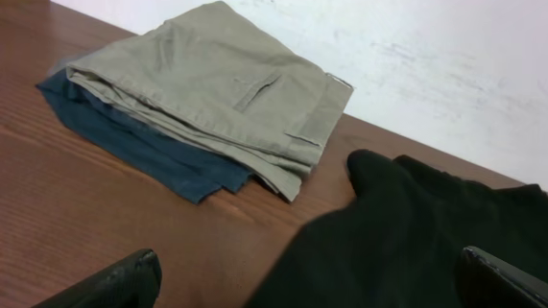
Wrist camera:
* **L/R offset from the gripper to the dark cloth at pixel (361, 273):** 2 inches right
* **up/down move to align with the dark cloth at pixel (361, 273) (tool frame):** 6 inches down
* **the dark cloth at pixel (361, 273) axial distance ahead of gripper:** 6 inches
